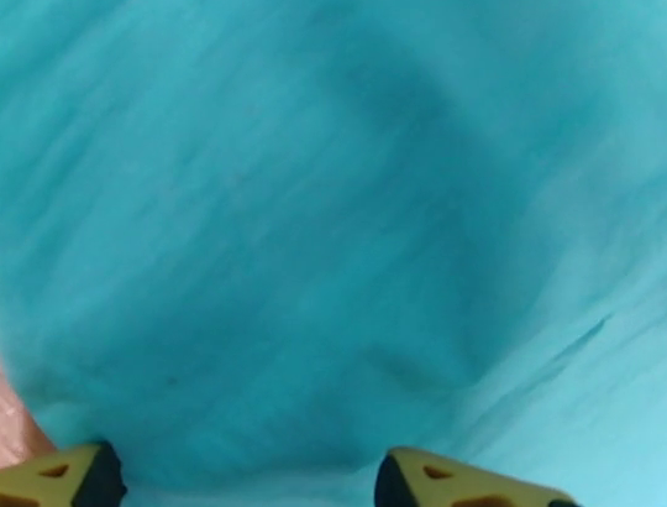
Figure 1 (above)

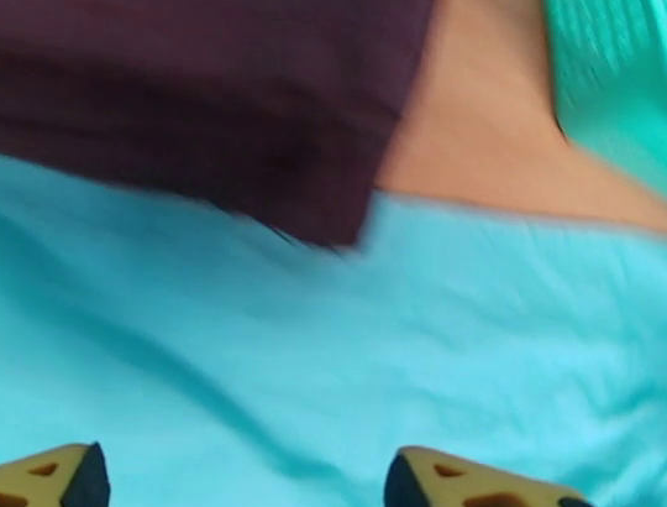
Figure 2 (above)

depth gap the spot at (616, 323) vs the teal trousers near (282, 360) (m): 0.080
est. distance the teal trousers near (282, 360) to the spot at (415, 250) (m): 0.072
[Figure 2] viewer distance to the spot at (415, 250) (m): 0.217
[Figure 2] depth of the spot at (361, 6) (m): 0.138
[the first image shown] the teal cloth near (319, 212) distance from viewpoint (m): 0.097
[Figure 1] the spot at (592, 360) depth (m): 0.121
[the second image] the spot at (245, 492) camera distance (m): 0.177
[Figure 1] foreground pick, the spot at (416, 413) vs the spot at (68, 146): spot at (68, 146)
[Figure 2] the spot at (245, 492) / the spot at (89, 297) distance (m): 0.091
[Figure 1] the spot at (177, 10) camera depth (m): 0.088
